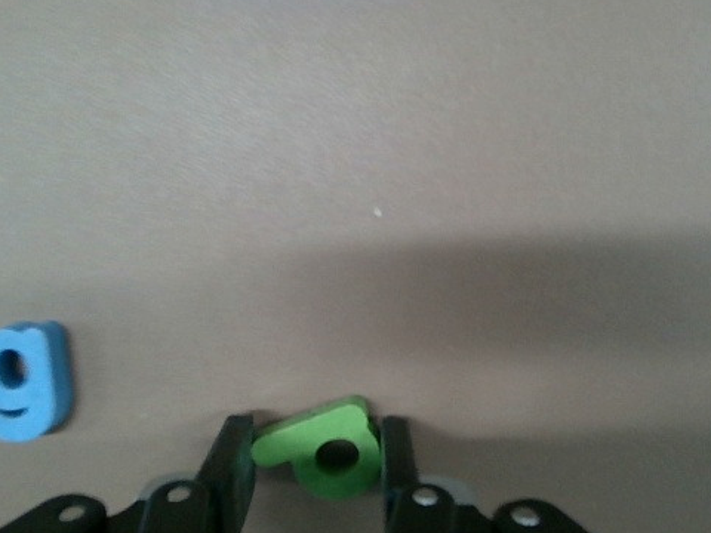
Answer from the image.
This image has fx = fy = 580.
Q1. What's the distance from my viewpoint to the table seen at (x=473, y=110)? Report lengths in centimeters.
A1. 14.9 centimeters or so.

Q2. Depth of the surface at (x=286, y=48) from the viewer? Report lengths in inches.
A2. The depth is 6.0 inches.

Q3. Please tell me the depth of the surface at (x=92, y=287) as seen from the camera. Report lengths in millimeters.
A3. I'd estimate 166 millimeters.

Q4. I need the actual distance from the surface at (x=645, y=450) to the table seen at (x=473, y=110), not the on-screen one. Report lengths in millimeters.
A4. I get 102 millimeters.

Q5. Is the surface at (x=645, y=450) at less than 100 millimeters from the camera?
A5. no

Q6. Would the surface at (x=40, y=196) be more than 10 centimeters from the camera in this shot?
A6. yes

